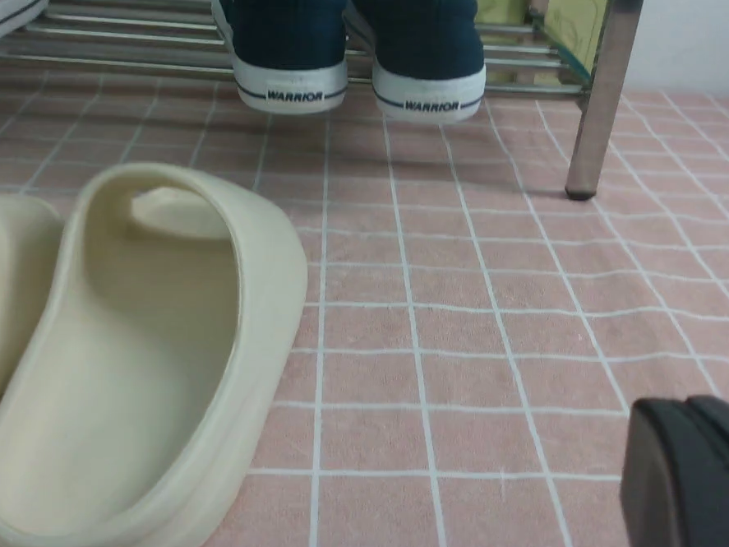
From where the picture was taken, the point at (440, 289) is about forty-four centimetres away.
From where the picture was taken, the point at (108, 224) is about thirty-six centimetres away.
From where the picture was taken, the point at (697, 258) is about forty-eight centimetres away.
